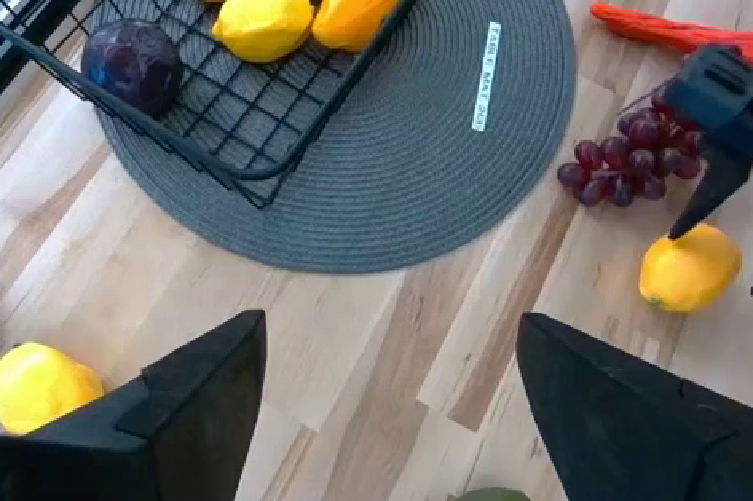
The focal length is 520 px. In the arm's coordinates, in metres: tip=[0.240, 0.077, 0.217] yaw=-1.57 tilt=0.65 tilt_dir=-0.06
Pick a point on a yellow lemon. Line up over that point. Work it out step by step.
Yellow lemon: at (42, 385)
Going straight down, the gripper lands at: (356, 383)
Error right in the image ≈ -0.177 m
Error up in the image ≈ -0.004 m
Image right, in the arm's axes = (cos(yaw), sin(yaw)) = (cos(-1.57), sin(-1.57)) = (0.001, -1.000)
Image up, in the arm's axes = (-sin(yaw), cos(yaw)) = (1.000, 0.001)
Move = error right × image right + error up × image up = -0.177 × (0.001, -1.000) + (-0.004) × (1.000, 0.001) = (-0.004, 0.177) m
Target = tip + move = (0.240, 0.077) + (-0.004, 0.177) = (0.236, 0.254) m
Length of the move = √((-0.004)² + 0.177²) = 0.177 m
Lined up already (within 0.02 m)? 0.177 ≥ 0.02, so no
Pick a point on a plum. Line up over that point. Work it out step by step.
Plum: at (131, 53)
Going straight down, the gripper lands at: (356, 383)
Error right in the image ≈ -0.144 m
Error up in the image ≈ 0.197 m
Image right, in the arm's axes = (cos(yaw), sin(yaw)) = (cos(-1.57), sin(-1.57)) = (0.001, -1.000)
Image up, in the arm's axes = (-sin(yaw), cos(yaw)) = (1.000, 0.001)
Move = error right × image right + error up × image up = -0.144 × (0.001, -1.000) + 0.197 × (1.000, 0.001) = (0.197, 0.144) m
Target = tip + move = (0.240, 0.077) + (0.197, 0.144) = (0.437, 0.221) m
Length of the move = √(0.197² + 0.144²) = 0.244 m
Lined up already (within 0.02 m)? 0.244 ≥ 0.02, so no
